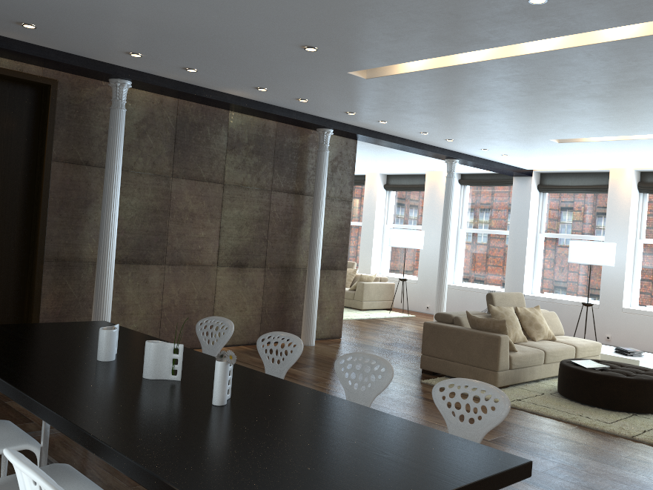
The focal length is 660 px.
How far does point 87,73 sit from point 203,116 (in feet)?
5.13

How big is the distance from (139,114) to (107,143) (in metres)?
0.51

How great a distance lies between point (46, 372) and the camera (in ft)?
10.2

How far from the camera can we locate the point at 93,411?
2.55 metres

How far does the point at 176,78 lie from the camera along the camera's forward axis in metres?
6.85

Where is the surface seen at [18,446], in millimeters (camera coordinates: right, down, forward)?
(-1358, 890, 2910)

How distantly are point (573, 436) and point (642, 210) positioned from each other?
279 inches

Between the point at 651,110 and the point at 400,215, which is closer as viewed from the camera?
the point at 651,110

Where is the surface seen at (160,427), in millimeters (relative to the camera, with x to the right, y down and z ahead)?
(-611, 671, 2426)

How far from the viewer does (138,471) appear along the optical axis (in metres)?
2.04

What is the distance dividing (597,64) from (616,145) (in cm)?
408

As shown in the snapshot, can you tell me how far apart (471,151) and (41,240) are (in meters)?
6.63

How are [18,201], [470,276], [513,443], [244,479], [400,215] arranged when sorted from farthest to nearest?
[400,215], [470,276], [18,201], [513,443], [244,479]

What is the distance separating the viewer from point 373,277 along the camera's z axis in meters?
13.6

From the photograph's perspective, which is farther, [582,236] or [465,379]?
[582,236]

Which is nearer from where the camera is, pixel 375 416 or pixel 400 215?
pixel 375 416

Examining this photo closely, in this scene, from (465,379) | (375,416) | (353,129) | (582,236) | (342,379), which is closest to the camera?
(375,416)

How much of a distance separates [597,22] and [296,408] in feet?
10.4

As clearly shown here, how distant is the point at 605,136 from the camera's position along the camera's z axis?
8.24 metres

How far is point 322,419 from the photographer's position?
8.85ft

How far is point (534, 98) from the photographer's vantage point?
647cm

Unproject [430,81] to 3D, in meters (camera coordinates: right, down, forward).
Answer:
(0.97, -1.53, 6.12)

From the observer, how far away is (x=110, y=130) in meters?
6.67
